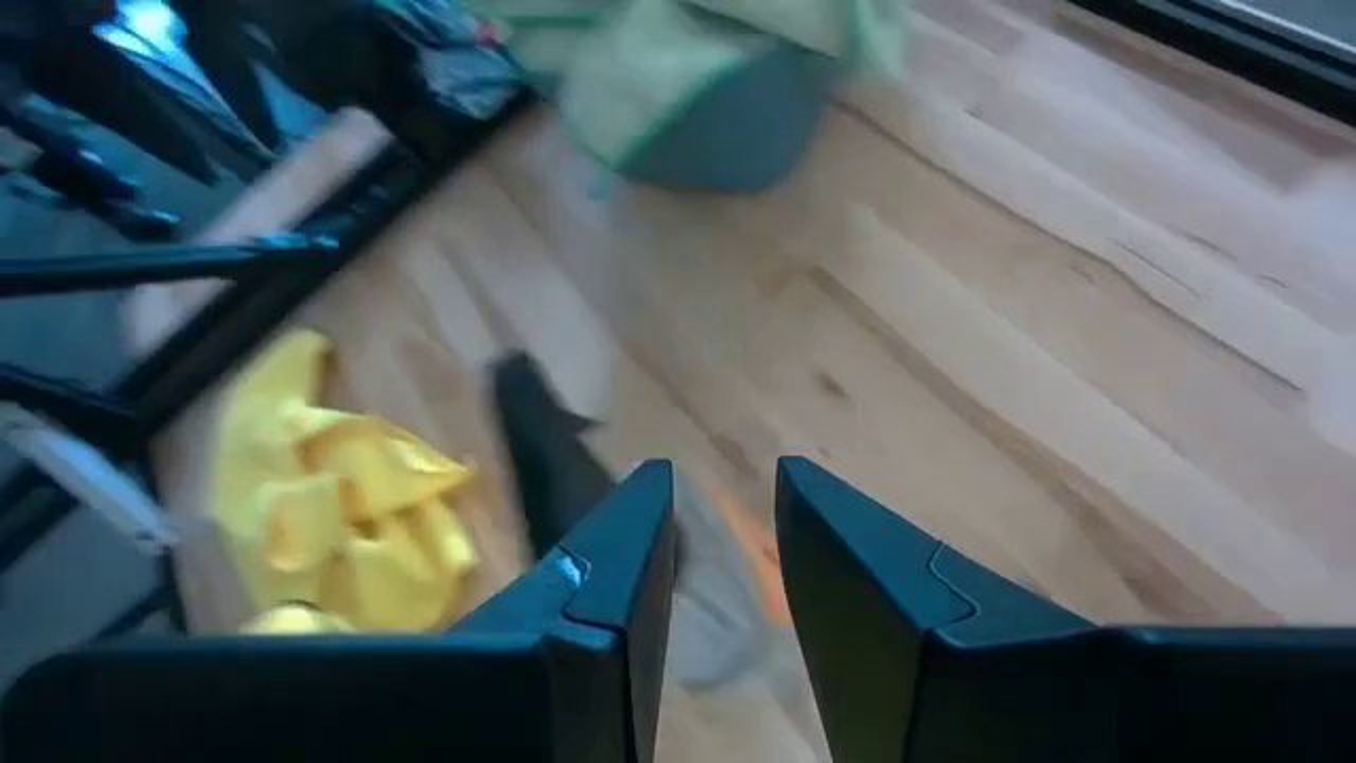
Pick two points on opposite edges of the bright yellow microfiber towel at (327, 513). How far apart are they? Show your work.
Actual size: about 15.5 cm
Edges: (252, 597), (403, 431)
Size in pixels = sqrt((403 - 252)^2 + (597 - 431)^2) = 224 px
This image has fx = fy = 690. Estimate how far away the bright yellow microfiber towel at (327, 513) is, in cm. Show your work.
Depth = focal length * actual size / size in pixels = 690 * 15.5 / 224 = 47.7 cm
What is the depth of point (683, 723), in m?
0.352
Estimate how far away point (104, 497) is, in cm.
52.1
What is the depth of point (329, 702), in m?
0.033
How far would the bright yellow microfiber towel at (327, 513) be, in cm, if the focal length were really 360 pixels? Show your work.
Depth = focal length * actual size / size in pixels = 360 * 15.5 / 224 = 24.9 cm
